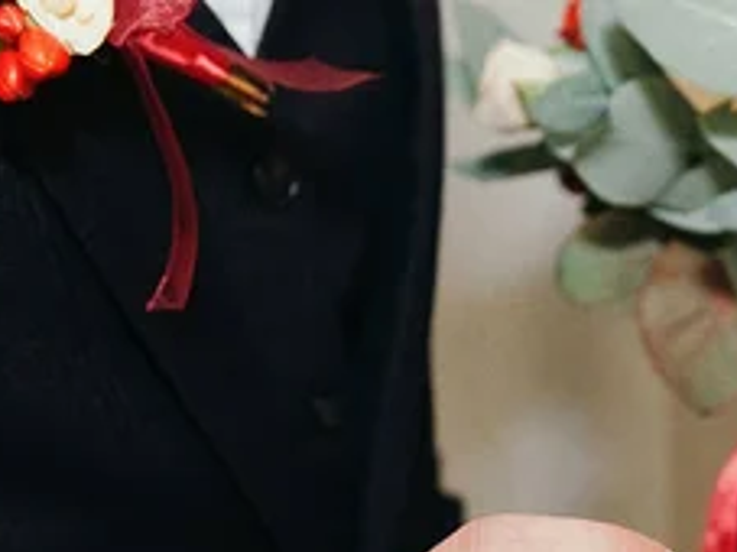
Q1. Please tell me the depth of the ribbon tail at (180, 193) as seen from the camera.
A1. Roughly 67.6 cm.

